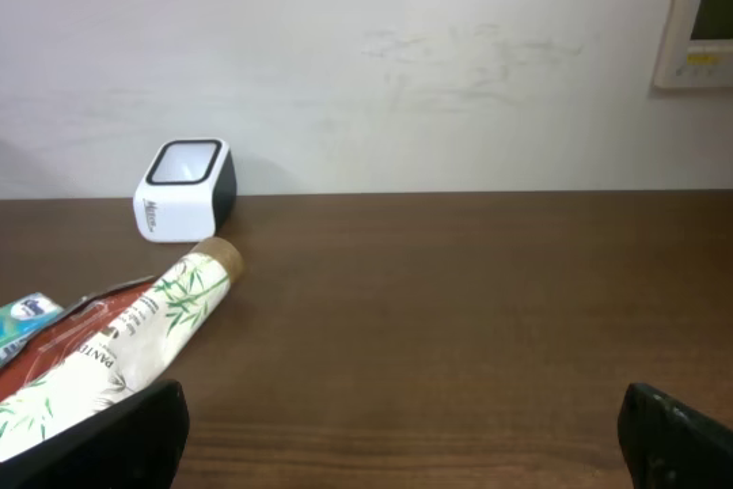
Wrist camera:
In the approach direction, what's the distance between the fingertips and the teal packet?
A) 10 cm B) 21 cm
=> B)
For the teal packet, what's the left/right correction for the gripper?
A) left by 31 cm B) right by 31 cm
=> A)
